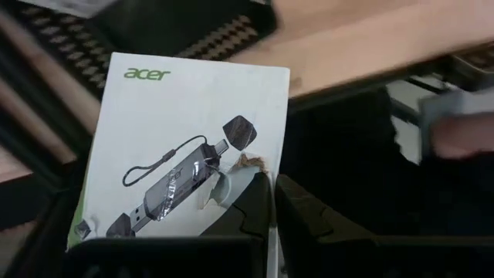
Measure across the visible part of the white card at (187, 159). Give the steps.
Real size ≈ 8.0 cm
Endpoints: (92, 146), (277, 173)
Size in the image = √((277 - 92)² + (173 - 146)²) = 187 px
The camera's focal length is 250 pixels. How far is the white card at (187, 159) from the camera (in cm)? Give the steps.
Distance from the camera = focal length · real size / size in the image = 250 · 8.0 / 187 = 10.7 cm
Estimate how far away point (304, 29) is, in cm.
24.2
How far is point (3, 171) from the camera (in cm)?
27.1
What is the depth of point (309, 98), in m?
0.293
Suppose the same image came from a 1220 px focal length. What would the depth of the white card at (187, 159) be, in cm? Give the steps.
Distance from the camera = focal length · real size / size in the image = 1220 · 8.0 / 187 = 52.2 cm
